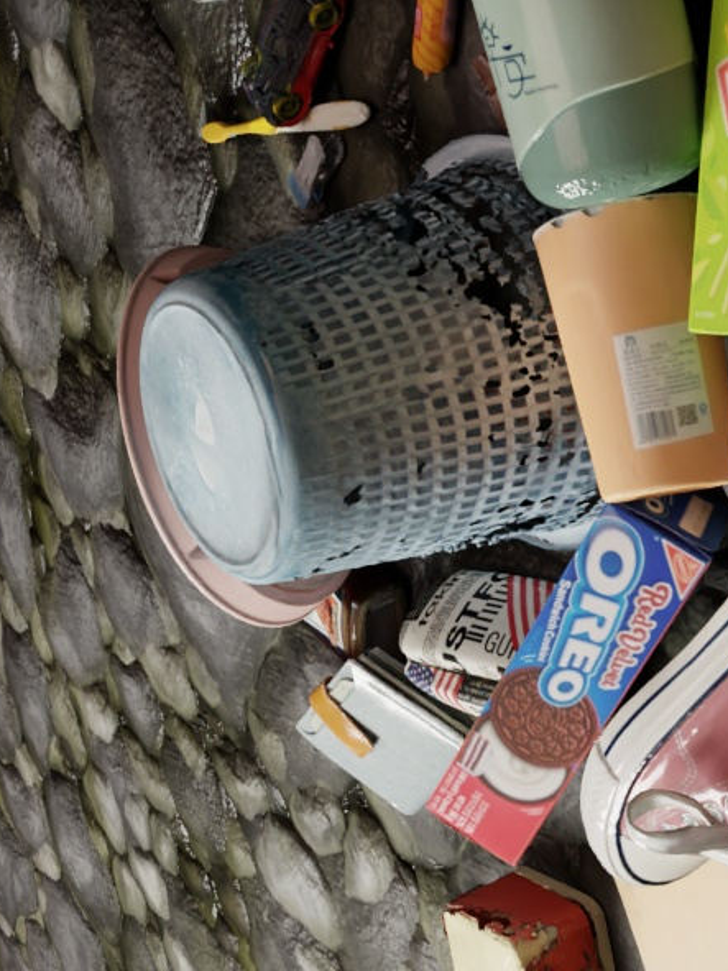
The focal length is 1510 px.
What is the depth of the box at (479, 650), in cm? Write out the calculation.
Endpoints: (524, 575), (446, 705)
Actual size ≈ 8.6 cm
Size in pixels = sqrt((524 - 446)^2 + (705 - 575)^2) = 152 px
Distance from the camera = focal length * actual size / size in pixels = 1510 * 8.6 / 152 = 85.4 cm
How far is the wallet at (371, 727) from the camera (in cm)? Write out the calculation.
Endpoints: (312, 691), (441, 780)
Actual size ≈ 10.0 cm
Size in pixels = sqrt((441 - 312)^2 + (780 - 691)^2) = 157 px
Distance from the camera = focal length * actual size / size in pixels = 1510 * 10.0 / 157 = 96.2 cm
